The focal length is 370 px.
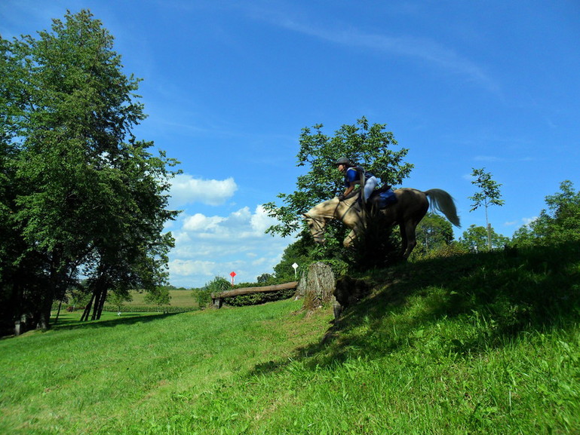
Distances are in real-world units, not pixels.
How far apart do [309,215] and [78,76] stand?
21.5 metres

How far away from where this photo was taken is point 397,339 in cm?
511

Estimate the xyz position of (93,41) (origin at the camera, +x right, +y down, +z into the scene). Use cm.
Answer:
(-1465, -1314, 2747)

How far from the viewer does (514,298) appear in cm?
476

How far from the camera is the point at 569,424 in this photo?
2.52m

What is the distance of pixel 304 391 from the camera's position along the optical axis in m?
4.59

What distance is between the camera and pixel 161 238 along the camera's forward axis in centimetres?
3574

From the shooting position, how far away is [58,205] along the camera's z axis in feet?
74.8

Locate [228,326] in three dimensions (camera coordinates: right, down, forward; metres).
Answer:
(-2.34, 4.15, 13.98)

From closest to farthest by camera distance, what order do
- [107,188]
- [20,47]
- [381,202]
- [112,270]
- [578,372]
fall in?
1. [578,372]
2. [381,202]
3. [107,188]
4. [20,47]
5. [112,270]

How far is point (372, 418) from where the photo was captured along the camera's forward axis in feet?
11.4

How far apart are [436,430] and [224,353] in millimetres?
6856

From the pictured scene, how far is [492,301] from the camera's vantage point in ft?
16.2

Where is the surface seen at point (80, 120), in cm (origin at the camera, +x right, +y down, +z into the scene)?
(-1353, -628, 2382)

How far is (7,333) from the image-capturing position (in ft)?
88.4

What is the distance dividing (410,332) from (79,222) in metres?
24.2

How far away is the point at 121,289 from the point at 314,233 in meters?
34.2

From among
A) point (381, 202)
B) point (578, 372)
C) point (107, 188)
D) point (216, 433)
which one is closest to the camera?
point (578, 372)

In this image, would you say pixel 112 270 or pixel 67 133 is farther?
pixel 112 270

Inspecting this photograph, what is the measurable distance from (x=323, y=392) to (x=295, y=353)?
2.72 meters

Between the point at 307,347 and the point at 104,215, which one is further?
the point at 104,215

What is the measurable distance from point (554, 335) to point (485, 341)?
67cm

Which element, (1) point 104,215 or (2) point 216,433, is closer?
(2) point 216,433
